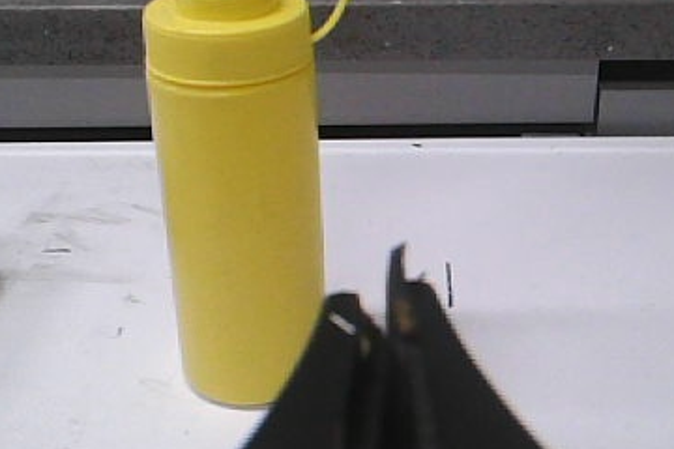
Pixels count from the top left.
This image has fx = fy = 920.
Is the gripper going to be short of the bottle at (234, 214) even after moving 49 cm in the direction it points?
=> no
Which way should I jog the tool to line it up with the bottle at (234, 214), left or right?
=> left
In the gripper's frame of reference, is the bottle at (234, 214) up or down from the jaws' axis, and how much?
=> down 8.5 cm
